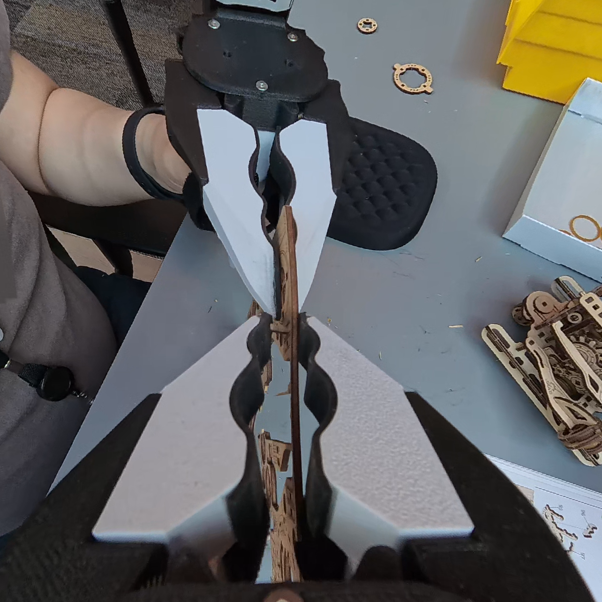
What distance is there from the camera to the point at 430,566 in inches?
2.14

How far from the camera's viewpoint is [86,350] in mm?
372

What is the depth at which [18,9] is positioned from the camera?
5.225 feet

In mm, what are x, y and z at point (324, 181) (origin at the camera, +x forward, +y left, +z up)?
(186, -11, 54)

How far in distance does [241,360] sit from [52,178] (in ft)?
1.268

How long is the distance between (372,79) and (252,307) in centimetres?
34.5

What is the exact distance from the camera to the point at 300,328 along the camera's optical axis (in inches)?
5.10

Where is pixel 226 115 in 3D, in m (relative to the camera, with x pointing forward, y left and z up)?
(0.187, 0.035, 0.084)

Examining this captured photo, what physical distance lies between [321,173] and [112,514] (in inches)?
6.47

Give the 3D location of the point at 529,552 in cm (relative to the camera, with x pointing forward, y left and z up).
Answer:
(5.7, -3.7, -4.1)

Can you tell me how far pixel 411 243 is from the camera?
14.42 inches

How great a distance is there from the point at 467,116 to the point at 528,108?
6.7cm

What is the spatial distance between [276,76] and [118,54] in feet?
5.512

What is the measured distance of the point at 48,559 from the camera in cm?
5.4

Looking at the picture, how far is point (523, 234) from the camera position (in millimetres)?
355

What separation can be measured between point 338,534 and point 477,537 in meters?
0.025

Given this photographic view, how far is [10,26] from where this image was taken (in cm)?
155.0

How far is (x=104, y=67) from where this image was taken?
1494mm
